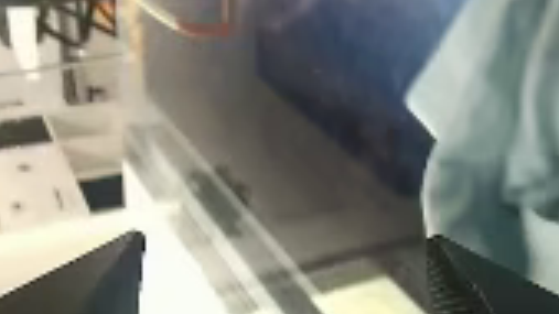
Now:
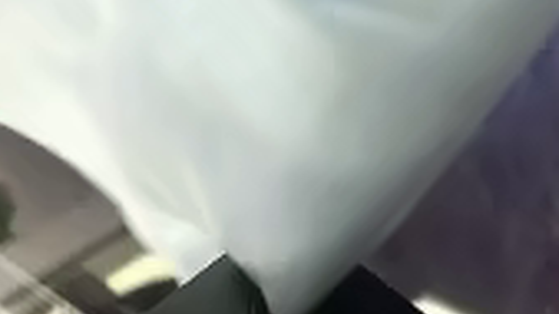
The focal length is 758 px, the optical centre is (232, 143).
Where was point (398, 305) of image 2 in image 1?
on the gripper
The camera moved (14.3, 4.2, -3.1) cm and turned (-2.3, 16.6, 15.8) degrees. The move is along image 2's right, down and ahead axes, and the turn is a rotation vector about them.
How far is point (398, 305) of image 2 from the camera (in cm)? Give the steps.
Match in image 1: it moves with the camera, so can't triangulate
Depth ≈ 12.4 cm
